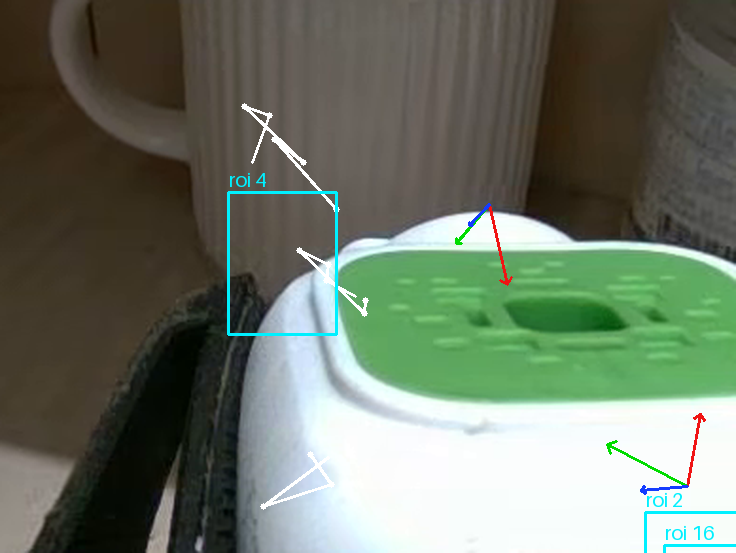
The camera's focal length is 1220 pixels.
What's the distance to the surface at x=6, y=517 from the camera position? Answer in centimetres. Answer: 26.6
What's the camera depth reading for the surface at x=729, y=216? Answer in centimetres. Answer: 29.0
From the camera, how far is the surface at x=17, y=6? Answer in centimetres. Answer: 39.2
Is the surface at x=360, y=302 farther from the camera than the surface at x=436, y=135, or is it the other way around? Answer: surface at x=436, y=135
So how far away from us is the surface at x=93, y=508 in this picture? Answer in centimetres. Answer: 8.9
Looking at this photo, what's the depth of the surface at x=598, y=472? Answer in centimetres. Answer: 7.4
